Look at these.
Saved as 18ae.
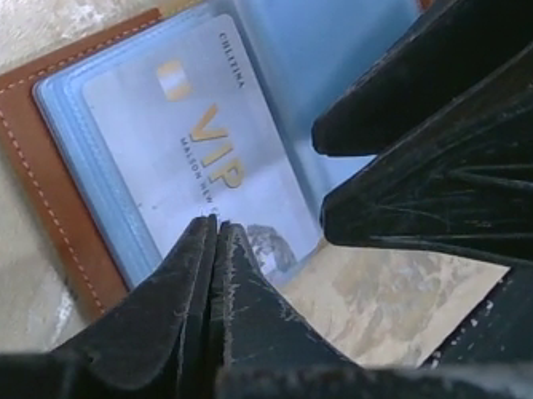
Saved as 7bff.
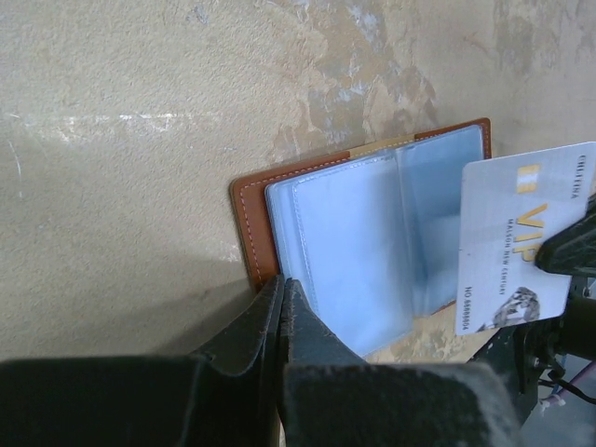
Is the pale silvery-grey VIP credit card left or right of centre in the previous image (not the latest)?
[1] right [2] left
[2] left
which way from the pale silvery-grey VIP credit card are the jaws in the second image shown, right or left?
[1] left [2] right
[1] left
